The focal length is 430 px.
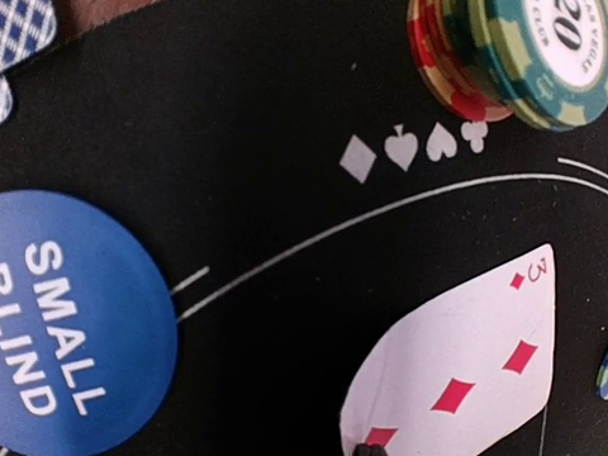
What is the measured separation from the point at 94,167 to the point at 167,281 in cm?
2.3

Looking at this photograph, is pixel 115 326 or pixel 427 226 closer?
pixel 115 326

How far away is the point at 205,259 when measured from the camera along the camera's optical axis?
7.4cm

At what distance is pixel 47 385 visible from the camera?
6.3cm

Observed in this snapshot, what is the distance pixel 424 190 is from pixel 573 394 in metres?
0.11

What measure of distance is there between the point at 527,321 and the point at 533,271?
1.5cm

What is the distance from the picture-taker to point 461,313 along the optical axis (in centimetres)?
9.9

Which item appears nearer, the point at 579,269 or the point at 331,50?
the point at 331,50

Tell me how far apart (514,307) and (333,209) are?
0.207ft

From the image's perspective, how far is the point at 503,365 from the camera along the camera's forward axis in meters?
0.11

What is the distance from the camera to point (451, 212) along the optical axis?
9.4 cm

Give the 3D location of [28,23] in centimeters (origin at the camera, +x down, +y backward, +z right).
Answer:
(-3.0, -5.1, -4.2)

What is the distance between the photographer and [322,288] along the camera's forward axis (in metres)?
0.08

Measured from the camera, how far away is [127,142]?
66 millimetres

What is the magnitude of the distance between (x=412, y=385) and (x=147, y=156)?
0.08 m

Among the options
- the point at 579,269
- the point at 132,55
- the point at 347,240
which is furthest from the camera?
the point at 579,269

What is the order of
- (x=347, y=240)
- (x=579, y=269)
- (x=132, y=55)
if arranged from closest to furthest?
(x=132, y=55), (x=347, y=240), (x=579, y=269)

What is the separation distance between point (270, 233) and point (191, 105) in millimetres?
27

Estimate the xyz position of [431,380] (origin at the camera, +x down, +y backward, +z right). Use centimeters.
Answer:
(3.8, -9.9, 3.1)

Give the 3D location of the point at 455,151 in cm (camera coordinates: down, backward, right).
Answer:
(-1.7, -9.2, 3.4)

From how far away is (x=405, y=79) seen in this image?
0.275 ft

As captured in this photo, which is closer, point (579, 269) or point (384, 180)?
point (384, 180)

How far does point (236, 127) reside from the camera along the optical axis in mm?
73
